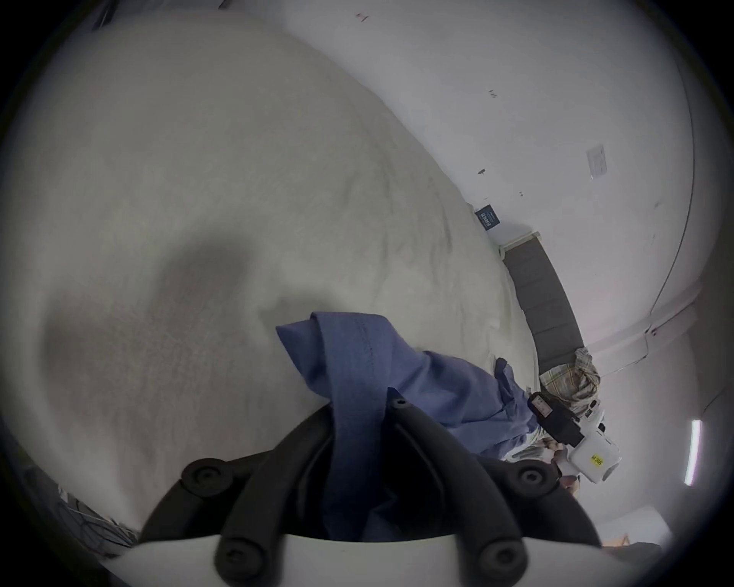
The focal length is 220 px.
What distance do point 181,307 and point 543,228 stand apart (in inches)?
69.29

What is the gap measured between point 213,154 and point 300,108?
16.6 cm

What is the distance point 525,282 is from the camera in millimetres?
1068

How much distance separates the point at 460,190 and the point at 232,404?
131.7cm

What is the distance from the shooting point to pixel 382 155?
322 mm

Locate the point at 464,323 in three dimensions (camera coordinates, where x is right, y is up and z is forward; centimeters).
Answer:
(15.6, -4.7, 32.4)

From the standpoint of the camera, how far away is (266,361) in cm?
10.7

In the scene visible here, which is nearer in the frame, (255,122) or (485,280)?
(255,122)

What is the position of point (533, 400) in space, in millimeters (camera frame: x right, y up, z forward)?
(275, -176, 264)

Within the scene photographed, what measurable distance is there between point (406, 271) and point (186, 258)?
207 millimetres

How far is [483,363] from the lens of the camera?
33.9 cm

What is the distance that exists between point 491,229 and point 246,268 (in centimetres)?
150.7

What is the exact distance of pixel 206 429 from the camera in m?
0.071

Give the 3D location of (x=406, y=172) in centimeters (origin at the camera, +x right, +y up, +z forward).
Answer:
(7.6, 23.8, 37.8)

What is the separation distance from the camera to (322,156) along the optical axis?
0.199 metres

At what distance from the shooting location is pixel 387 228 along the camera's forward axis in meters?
0.241

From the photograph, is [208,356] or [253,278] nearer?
[208,356]

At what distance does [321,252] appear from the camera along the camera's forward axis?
0.160 meters

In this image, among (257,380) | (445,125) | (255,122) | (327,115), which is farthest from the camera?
(445,125)

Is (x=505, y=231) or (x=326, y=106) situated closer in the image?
(x=326, y=106)

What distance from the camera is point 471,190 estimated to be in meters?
1.060

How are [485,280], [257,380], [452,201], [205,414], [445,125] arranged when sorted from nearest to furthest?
[205,414] → [257,380] → [485,280] → [452,201] → [445,125]

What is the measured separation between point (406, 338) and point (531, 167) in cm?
132.7
